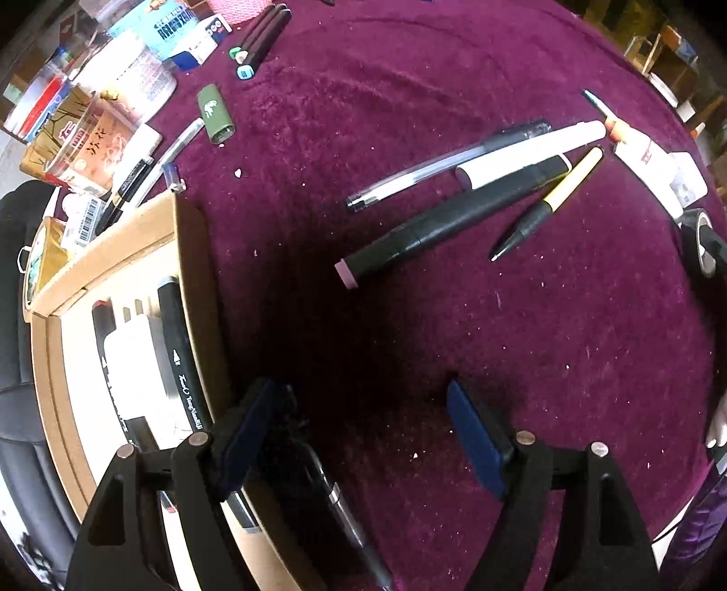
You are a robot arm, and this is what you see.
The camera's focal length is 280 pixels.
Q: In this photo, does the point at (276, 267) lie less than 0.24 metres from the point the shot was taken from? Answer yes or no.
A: yes
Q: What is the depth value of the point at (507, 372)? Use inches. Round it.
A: 5 inches from the camera.
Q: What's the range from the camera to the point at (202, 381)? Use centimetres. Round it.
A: The point at (202, 381) sits about 11 centimetres away.
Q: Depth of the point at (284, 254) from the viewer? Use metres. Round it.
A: 0.15 metres.
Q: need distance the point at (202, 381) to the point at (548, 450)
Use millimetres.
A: The distance is about 135 millimetres.
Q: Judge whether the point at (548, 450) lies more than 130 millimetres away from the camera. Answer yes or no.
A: no
